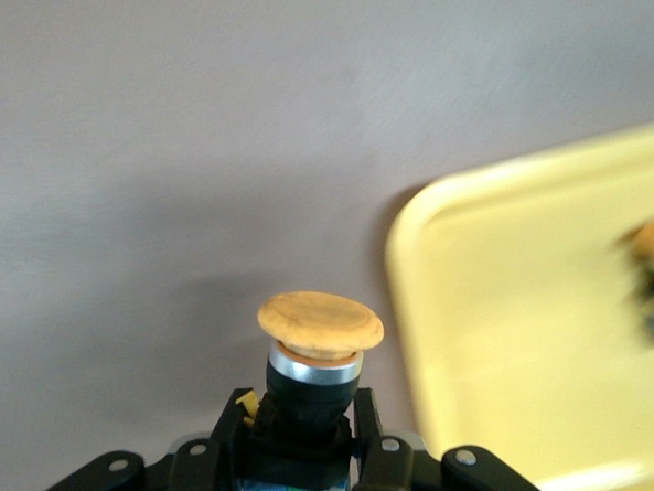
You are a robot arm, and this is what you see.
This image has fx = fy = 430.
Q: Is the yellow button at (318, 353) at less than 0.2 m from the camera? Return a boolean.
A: true
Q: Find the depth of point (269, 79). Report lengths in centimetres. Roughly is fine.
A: 23 cm
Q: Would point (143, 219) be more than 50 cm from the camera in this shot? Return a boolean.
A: false
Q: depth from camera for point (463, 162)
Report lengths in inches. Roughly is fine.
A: 10 in
